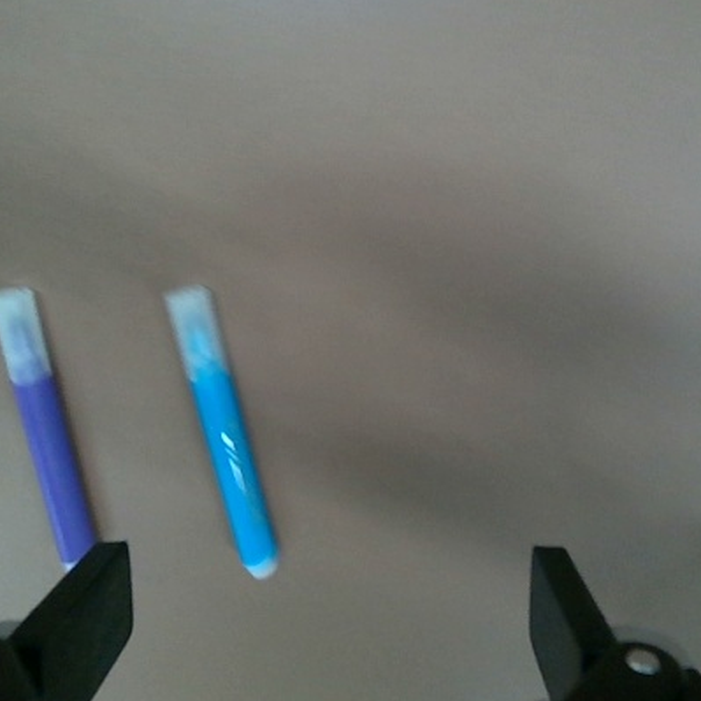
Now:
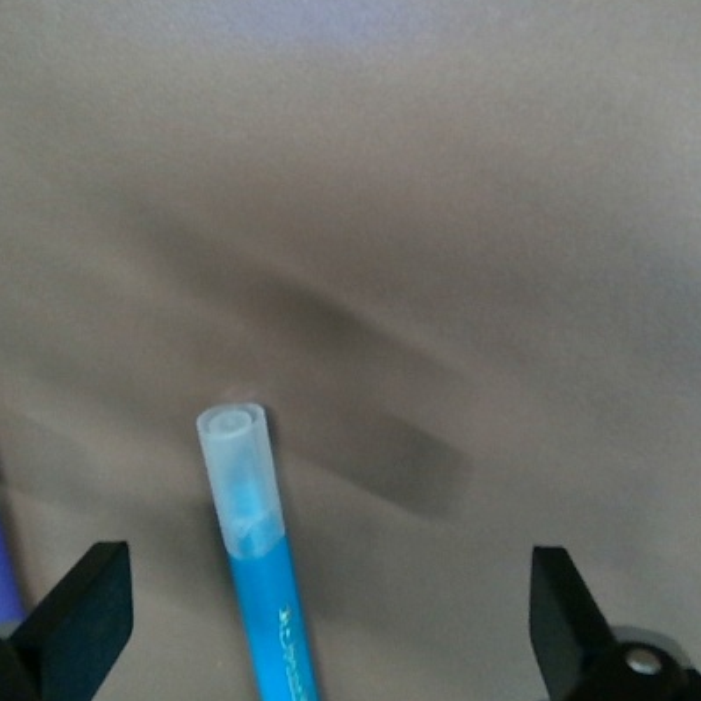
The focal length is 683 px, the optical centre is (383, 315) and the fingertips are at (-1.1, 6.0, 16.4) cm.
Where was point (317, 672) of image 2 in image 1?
[256, 466]
